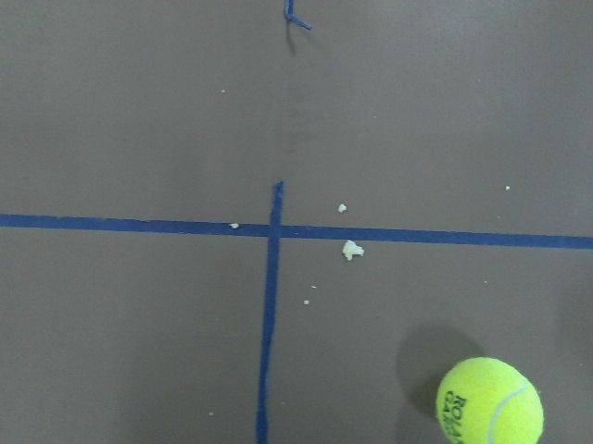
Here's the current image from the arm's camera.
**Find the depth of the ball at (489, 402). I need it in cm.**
Maybe 28 centimeters.

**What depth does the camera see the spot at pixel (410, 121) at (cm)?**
The depth is 35 centimeters.

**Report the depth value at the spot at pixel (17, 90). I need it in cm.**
34 centimeters or so.

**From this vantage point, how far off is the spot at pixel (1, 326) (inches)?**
The depth is 13 inches.

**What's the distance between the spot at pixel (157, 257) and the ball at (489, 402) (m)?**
Looks like 0.26 meters.

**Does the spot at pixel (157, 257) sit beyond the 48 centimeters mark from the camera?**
No.

